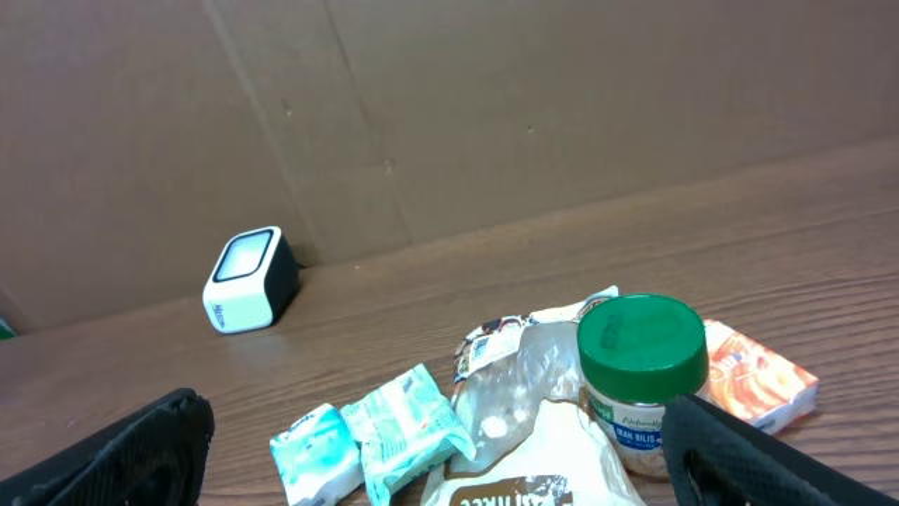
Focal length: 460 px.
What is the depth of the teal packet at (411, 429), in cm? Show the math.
Real size ~ 6.8 cm
Edge pixels: (361, 458), (452, 407)
Size in pixels = sqrt((452 - 361)**2 + (458 - 407)**2) = 104 px
Depth = focal length * real size / size in pixels = 460 * 6.8 / 104 = 30.1 cm
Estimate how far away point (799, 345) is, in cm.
30.3
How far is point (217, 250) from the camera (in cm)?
70.7
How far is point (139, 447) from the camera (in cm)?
7.5
